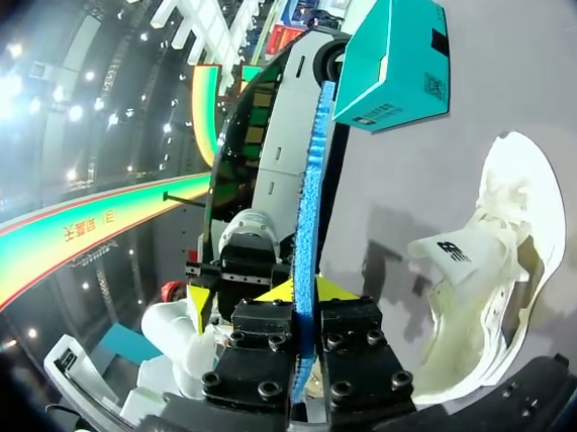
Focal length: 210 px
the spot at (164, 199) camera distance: 5108 millimetres
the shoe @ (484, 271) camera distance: 88 millimetres
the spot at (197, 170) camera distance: 5107 millimetres
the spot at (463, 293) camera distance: 86 millimetres
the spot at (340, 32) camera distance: 2131 millimetres
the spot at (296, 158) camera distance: 2519 millimetres
